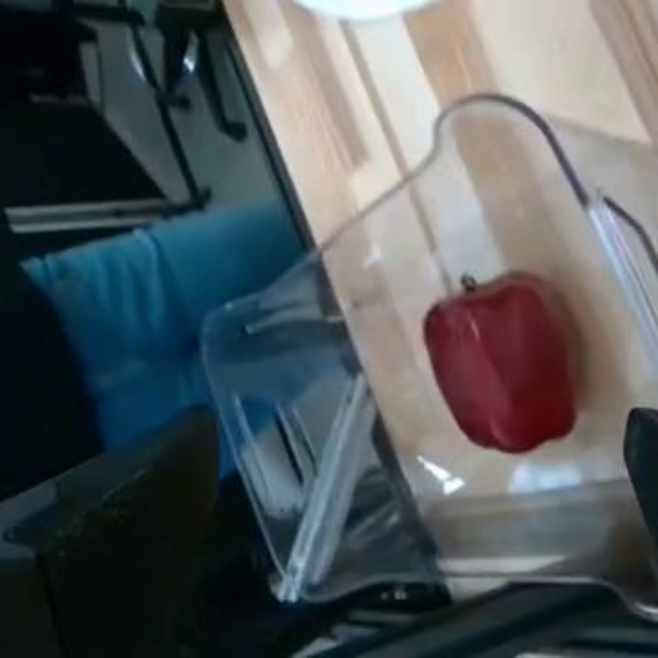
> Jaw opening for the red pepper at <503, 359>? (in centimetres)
Approx. 6.3 centimetres.
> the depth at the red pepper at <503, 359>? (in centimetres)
Approx. 25.5 centimetres.
